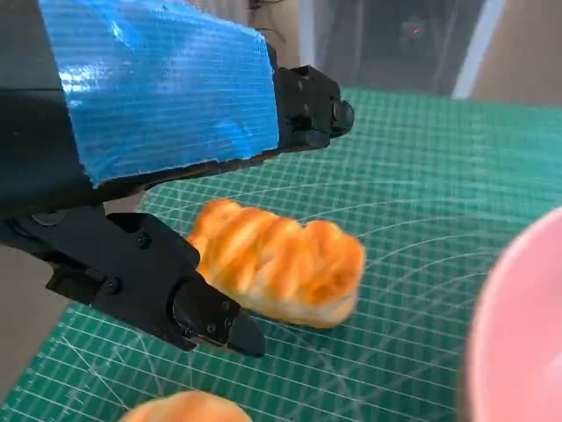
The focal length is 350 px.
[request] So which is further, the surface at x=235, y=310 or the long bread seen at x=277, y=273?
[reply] the long bread seen at x=277, y=273
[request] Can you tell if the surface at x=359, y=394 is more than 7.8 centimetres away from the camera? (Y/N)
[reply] Y
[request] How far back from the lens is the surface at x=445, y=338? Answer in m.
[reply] approximately 0.195 metres
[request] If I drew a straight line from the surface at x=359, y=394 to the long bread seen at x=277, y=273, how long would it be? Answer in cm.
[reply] approximately 7.7 centimetres
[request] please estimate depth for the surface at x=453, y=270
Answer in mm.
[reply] approximately 221 millimetres
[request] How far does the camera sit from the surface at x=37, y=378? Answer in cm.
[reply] approximately 20.2 centimetres
